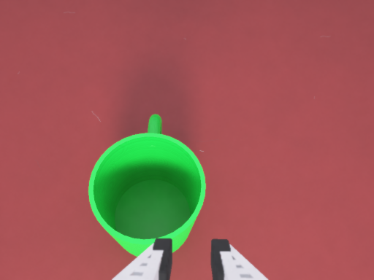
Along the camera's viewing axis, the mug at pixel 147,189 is 28.4 cm out.
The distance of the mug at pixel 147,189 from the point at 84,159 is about 7.6 cm.
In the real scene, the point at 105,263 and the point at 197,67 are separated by 24.6 cm, point to point.
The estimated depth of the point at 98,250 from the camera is 25.9 cm.
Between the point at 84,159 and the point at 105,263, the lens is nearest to the point at 105,263.
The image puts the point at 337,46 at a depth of 40.4 cm.
